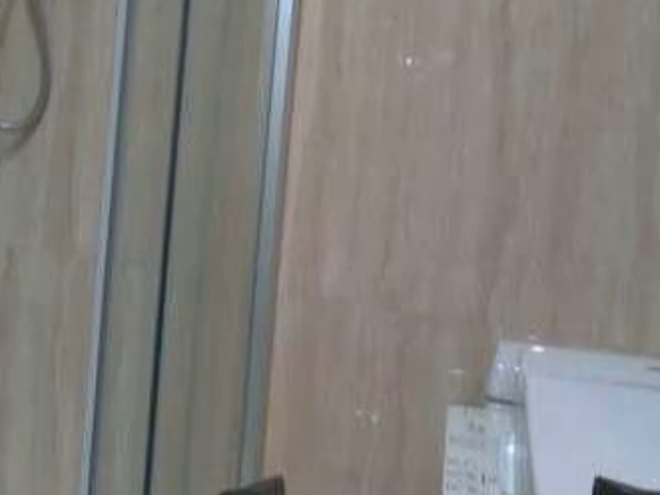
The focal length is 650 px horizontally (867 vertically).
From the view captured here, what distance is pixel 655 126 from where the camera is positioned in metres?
1.08

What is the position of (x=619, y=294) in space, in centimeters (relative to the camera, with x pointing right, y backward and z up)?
(51.1, -108.3, -6.1)

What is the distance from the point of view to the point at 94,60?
1.22 m

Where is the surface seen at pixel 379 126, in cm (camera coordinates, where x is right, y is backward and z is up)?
(9.2, -114.9, 16.0)

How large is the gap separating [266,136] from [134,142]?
439mm

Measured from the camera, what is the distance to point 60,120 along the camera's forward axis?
1225 mm

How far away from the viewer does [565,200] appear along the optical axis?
110.0 centimetres

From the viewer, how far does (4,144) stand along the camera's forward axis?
123.5 centimetres

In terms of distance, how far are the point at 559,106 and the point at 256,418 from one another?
26.63 inches

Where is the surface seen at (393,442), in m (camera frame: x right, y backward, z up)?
(0.116, -1.135, -0.260)

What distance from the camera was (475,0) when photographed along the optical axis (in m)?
1.13

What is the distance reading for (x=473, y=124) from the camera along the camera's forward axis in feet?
3.69

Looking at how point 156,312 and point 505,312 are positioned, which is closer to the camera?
point 156,312

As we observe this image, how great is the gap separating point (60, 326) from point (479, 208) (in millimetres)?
766

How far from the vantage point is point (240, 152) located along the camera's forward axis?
1.15 meters

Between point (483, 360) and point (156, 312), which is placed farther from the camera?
point (483, 360)

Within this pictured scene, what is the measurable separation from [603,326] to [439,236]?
0.31 meters

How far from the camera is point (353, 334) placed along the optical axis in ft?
3.77

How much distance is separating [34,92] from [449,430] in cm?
88.0

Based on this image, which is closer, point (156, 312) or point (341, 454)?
point (156, 312)

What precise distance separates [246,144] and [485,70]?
17.05 inches
